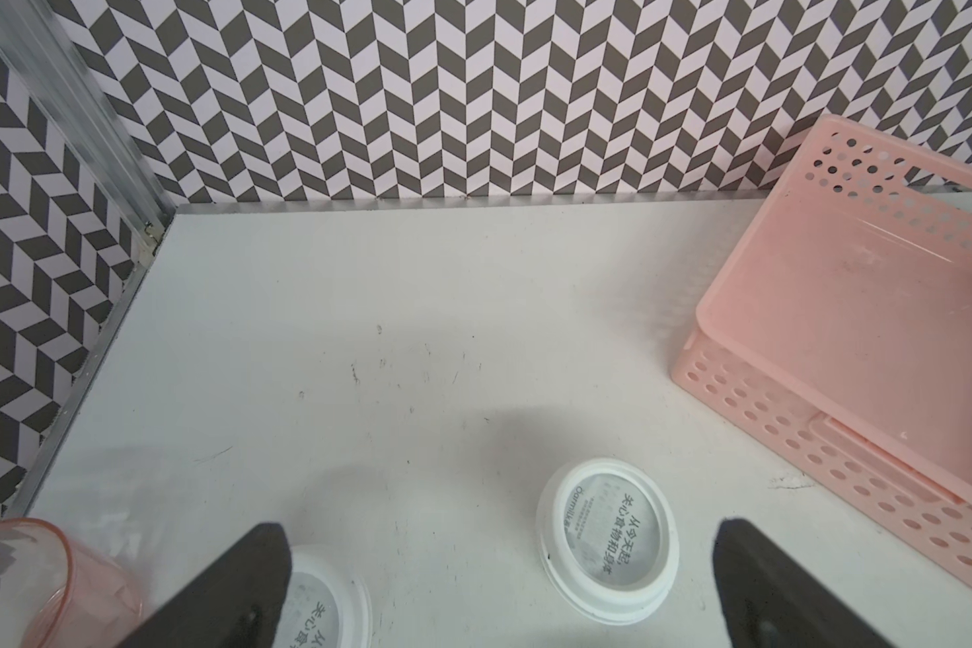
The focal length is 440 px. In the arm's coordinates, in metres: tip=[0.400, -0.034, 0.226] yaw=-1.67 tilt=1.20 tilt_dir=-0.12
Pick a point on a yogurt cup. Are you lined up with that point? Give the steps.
Yogurt cup: pixel (320, 607)
Where the gripper would land, going straight down: (461, 634)
Gap right in the image ≈ -0.066 m
Gap up in the image ≈ 0.003 m
Image right, in the arm's axes = (cos(yaw), sin(yaw)) = (cos(-1.67), sin(-1.67)) = (-0.099, -0.995)
Image up, in the arm's axes = (-sin(yaw), cos(yaw)) = (0.995, -0.099)
Move = gap right · image right + gap up · image up = -0.066 · (-0.099, -0.995) + 0.003 · (0.995, -0.099) = (0.010, 0.065) m
New position = tip + move = (0.400, -0.034) + (0.010, 0.065) = (0.410, 0.031) m
Distance to move = √(0.010² + 0.065²) = 0.066 m
Lined up (within 0.02 m)? 0.066 ≥ 0.02, so no
